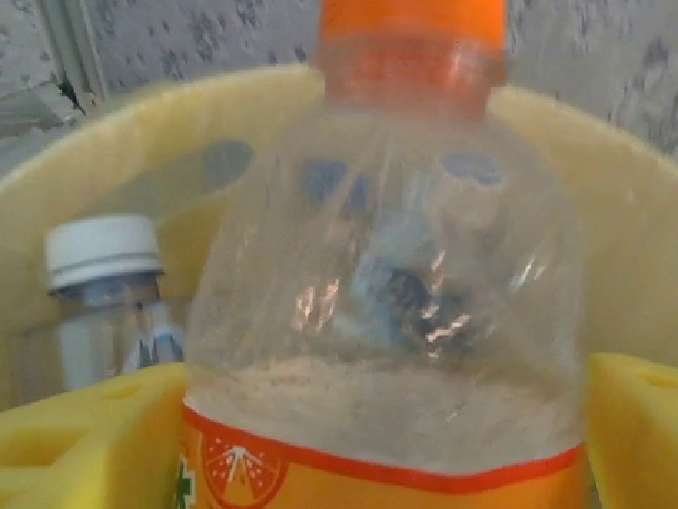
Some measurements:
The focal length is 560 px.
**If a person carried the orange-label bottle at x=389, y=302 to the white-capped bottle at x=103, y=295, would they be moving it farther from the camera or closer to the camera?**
farther

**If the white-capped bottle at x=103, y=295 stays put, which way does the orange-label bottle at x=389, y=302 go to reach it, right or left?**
left

